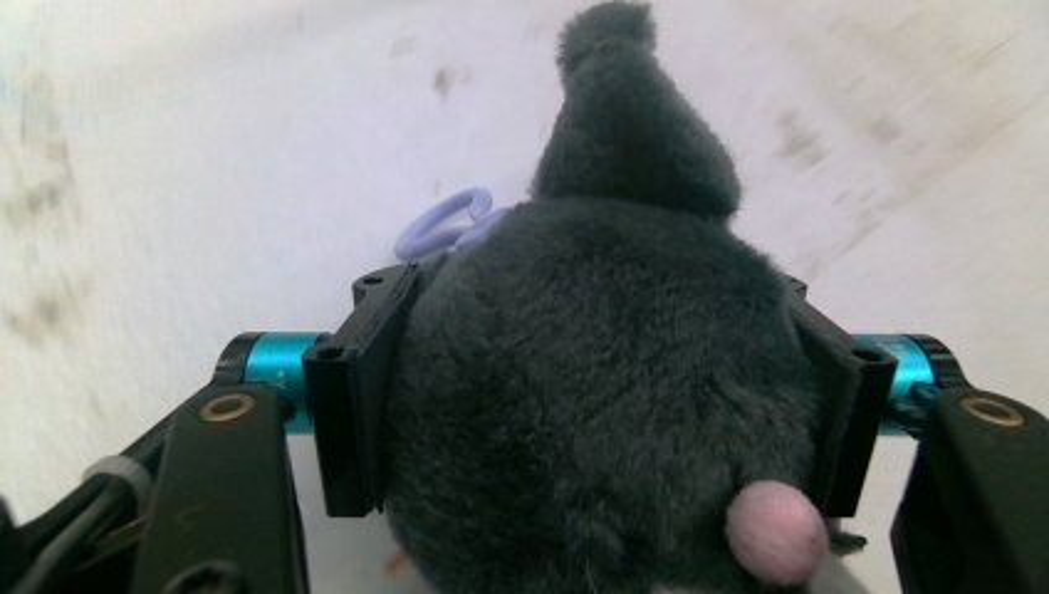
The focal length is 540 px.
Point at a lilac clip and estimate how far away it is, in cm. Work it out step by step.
Position in the image: (441, 223)
Opposite edges: (395, 253), (491, 206)
Size in pixels = √((491 − 395)² + (253 − 206)²) = 107 px
Actual size ≈ 3.0 cm
Distance = focal length × actual size ÷ size in pixels = 540 × 3.0 ÷ 107 = 15.1 cm
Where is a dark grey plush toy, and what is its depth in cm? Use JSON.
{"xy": [607, 372], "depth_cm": 7.0}
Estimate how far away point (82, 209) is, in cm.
14.9
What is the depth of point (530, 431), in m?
0.069
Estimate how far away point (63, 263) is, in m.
0.142
